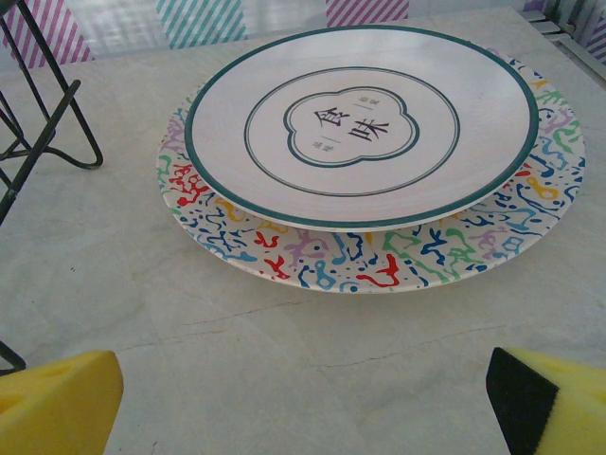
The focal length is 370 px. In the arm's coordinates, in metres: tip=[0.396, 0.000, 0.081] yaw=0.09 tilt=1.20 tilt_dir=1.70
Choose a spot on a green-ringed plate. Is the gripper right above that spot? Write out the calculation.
Green-ringed plate: at (365, 123)
Spot straight below the gripper: (319, 438)
Offset right in the picture: about 0.036 m
Offset up in the picture: about 0.170 m
Picture right, in the arm's axes = (cos(yaw), sin(yaw)) = (cos(0.09), sin(0.09)) = (0.996, 0.090)
Picture up, in the arm's axes = (-sin(yaw), cos(yaw)) = (-0.090, 0.996)
Move = offset right * picture right + offset up * picture up = 0.036 * (0.996, 0.090) + 0.170 * (-0.090, 0.996) = (0.021, 0.173) m
Target = tip + move = (0.396, 0.000) + (0.021, 0.173) = (0.417, 0.173) m
Distance to move = sqrt(0.021^2 + 0.173^2) = 0.174 m
Lined up (within 0.02 m)? 0.174 >= 0.02, so no
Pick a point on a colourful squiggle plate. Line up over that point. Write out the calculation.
Colourful squiggle plate: at (379, 251)
Spot straight below the gripper: (319, 438)
Offset right in the picture: about 0.032 m
Offset up in the picture: about 0.074 m
Picture right, in the arm's axes = (cos(yaw), sin(yaw)) = (cos(0.09), sin(0.09)) = (0.996, 0.090)
Picture up, in the arm's axes = (-sin(yaw), cos(yaw)) = (-0.090, 0.996)
Move = offset right * picture right + offset up * picture up = 0.032 * (0.996, 0.090) + 0.074 * (-0.090, 0.996) = (0.025, 0.077) m
Target = tip + move = (0.396, 0.000) + (0.025, 0.077) = (0.421, 0.077) m
Distance to move = sqrt(0.025^2 + 0.077^2) = 0.081 m
Lined up already (within 0.02 m)? 0.081 >= 0.02, so no
